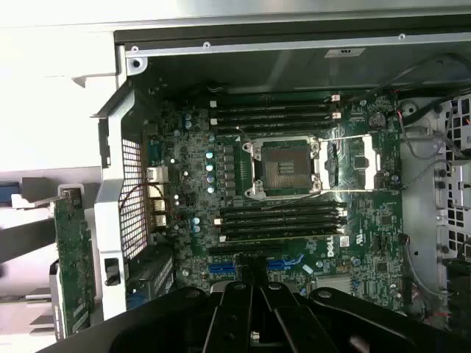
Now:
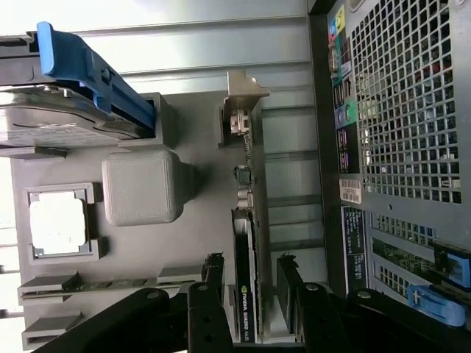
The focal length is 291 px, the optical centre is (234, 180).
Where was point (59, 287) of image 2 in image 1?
out of view
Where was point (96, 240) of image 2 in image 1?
out of view
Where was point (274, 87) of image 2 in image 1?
hidden
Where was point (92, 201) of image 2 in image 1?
out of view
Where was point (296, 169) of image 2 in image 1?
hidden
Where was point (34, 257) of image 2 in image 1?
out of view
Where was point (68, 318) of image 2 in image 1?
out of view
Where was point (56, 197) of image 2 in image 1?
out of view
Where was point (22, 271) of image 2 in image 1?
out of view
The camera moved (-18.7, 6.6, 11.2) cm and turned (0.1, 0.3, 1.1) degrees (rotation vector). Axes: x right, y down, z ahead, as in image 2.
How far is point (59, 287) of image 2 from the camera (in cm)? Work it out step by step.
Same point in image 1: out of view, so can't triangulate
Depth by eye ≈ 22.8 cm
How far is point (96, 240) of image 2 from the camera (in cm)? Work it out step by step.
Same point in image 1: out of view, so can't triangulate
Depth by eye ≈ 23.9 cm
